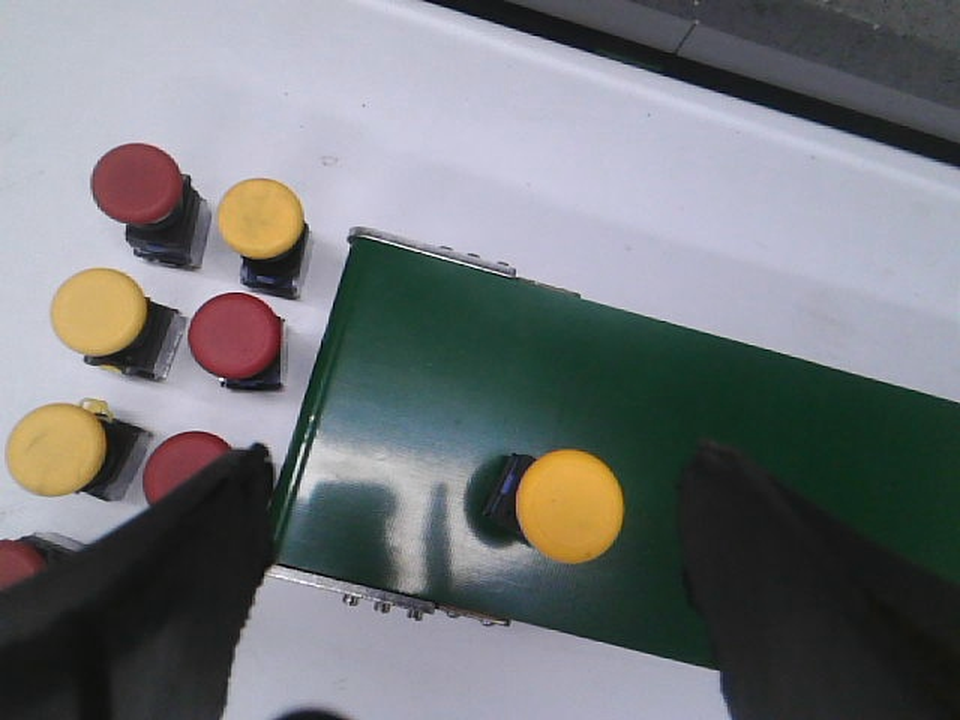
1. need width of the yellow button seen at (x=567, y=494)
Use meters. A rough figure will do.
Looks like 0.04 metres.
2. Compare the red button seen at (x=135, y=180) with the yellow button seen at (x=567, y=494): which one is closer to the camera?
The yellow button, it seems.
